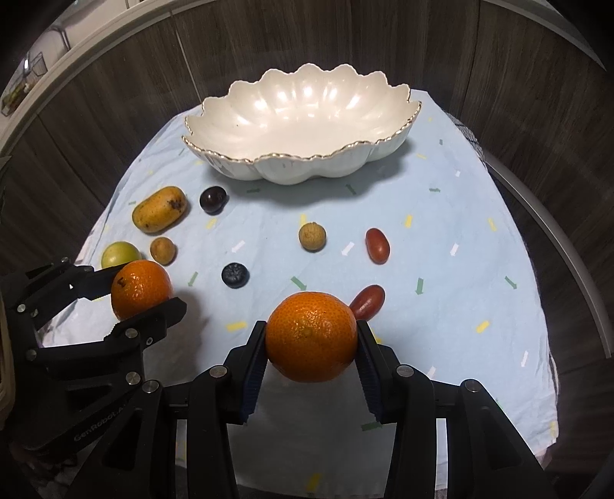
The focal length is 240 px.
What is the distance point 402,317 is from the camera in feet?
0.521

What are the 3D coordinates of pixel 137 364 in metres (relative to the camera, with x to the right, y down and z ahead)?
(-0.081, 0.047, 0.081)

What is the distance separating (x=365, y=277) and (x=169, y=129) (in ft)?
1.528

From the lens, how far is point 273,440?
4.88 inches

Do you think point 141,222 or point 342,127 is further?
point 342,127

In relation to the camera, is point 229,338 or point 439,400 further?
point 229,338

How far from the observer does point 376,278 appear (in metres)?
0.177

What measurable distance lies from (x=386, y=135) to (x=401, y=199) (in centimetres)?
9.2

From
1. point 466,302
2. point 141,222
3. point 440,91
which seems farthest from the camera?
point 440,91

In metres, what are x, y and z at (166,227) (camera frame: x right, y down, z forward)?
(-0.162, -0.041, 0.227)

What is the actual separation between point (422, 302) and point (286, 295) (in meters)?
0.104

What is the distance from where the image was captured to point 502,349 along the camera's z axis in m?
0.132

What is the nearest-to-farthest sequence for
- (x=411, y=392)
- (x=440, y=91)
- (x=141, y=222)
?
(x=411, y=392)
(x=141, y=222)
(x=440, y=91)

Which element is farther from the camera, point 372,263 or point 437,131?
point 437,131

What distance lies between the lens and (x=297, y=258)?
0.633ft

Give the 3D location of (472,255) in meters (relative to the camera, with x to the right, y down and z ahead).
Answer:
(0.143, -0.007, 0.175)

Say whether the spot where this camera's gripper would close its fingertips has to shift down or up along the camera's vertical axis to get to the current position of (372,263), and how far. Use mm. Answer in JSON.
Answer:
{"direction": "up", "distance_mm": 37}

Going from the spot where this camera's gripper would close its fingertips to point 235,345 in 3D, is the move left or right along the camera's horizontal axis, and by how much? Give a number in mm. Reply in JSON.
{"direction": "left", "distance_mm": 56}

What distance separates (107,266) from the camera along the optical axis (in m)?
0.165

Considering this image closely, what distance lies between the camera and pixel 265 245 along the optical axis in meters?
0.203

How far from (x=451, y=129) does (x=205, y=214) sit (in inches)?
14.05

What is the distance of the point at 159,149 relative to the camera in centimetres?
31.7

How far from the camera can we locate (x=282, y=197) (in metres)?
0.230

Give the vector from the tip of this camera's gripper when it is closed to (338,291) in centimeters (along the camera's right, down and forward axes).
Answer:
(1.9, -1.6, 4.6)

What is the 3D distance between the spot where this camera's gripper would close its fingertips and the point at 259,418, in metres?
0.077

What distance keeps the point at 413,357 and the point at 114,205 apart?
42.1 cm

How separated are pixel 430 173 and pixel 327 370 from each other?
0.780ft
